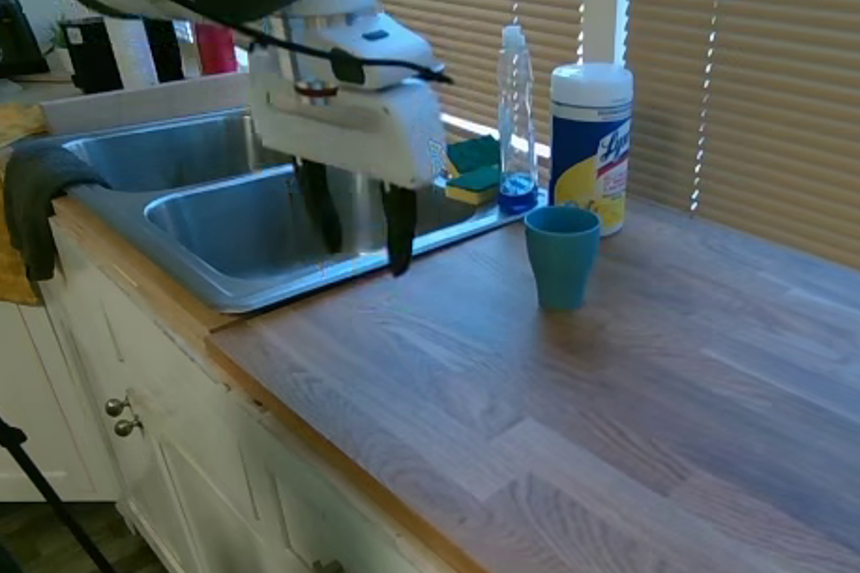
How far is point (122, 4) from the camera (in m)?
0.490
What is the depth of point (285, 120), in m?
0.629
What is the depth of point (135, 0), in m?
0.478
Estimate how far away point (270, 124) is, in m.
0.644
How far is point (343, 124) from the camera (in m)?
0.589
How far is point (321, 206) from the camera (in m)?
0.675
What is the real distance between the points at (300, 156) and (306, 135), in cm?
3.5
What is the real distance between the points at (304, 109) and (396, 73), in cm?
12.1
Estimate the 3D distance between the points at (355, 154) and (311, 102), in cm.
5.6
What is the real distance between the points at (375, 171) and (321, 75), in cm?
8.2
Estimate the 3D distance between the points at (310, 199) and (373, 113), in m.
0.144
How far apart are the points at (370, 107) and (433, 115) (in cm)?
4.8
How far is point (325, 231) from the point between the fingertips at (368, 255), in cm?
4.6
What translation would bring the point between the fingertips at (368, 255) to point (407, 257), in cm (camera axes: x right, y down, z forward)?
4.1, 0.5, -2.8
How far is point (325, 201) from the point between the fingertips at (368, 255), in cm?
6.2
